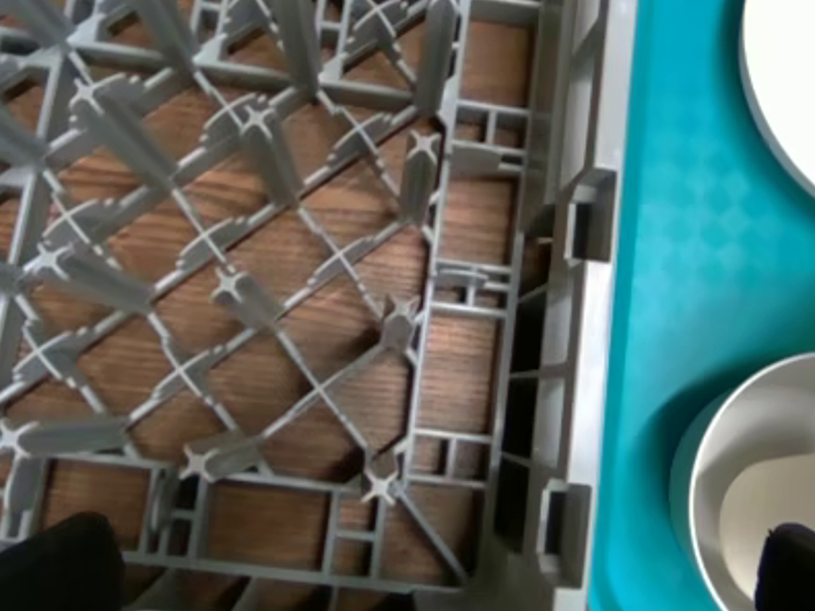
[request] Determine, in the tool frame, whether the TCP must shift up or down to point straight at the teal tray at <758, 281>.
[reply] down
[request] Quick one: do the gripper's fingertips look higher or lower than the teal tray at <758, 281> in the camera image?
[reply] lower
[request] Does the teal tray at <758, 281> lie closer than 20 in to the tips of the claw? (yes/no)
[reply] yes
